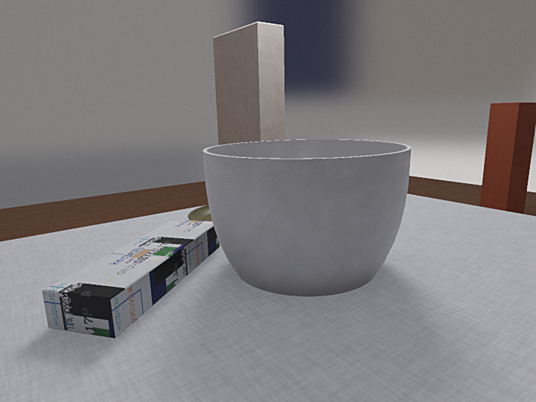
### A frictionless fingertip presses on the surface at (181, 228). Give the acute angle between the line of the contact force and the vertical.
approximately 0°

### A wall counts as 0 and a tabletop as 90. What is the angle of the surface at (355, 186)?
approximately 2°

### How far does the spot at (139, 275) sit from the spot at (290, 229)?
approximately 0.105 metres

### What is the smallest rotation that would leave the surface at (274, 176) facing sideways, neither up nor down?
approximately 0°

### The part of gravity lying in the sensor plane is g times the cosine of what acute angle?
approximately 13°

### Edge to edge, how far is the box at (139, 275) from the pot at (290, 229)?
approximately 0.016 metres

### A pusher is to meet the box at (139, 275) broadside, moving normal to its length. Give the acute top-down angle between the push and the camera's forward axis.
approximately 74°

